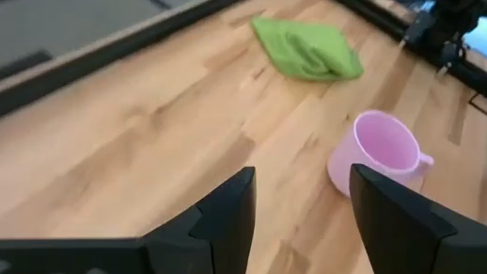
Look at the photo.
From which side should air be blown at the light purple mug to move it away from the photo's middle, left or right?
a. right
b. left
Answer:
b
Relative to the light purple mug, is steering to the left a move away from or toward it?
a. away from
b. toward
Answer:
a
